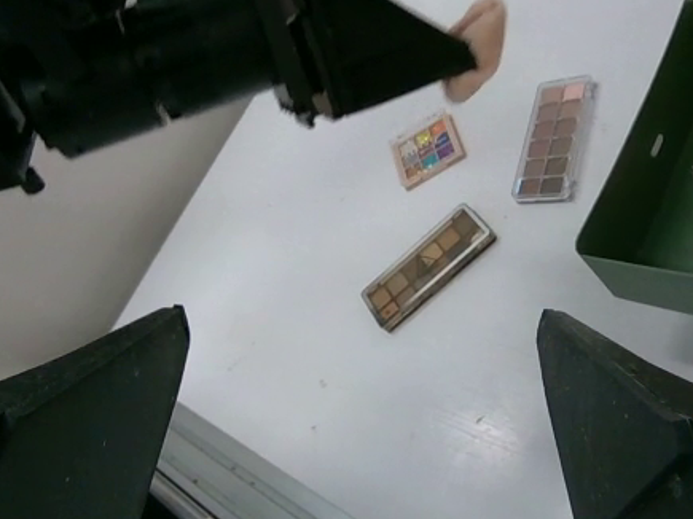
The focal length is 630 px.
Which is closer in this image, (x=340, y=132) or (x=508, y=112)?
(x=508, y=112)

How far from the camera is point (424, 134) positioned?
0.650 meters

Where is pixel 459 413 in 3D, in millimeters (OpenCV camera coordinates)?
(87, 118, 480)

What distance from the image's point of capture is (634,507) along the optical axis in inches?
3.55

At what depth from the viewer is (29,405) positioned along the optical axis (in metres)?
0.090

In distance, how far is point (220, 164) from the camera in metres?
0.885

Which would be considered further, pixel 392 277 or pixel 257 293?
pixel 257 293

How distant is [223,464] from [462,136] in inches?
15.62

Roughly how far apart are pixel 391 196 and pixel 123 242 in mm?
444

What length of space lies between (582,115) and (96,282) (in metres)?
0.670

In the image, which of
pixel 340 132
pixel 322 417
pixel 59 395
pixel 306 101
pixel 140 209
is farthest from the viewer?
pixel 140 209

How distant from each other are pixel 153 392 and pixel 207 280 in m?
0.650

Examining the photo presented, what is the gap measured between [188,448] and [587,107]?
512 mm

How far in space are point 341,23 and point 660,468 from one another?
245 mm

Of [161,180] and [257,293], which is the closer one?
[257,293]

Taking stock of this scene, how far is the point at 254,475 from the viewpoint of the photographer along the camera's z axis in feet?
1.914

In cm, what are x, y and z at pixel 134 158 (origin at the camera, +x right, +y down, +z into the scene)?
(-29.6, -14.2, 89.0)

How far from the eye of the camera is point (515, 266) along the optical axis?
510mm

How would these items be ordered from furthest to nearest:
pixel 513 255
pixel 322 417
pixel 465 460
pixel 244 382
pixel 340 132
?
pixel 340 132 > pixel 244 382 > pixel 322 417 > pixel 513 255 > pixel 465 460

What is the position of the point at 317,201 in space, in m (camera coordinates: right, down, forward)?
(-0.032, -0.066, 0.709)

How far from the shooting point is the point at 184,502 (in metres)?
0.606

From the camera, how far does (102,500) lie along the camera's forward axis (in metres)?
0.110

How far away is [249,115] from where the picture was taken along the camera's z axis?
0.906m
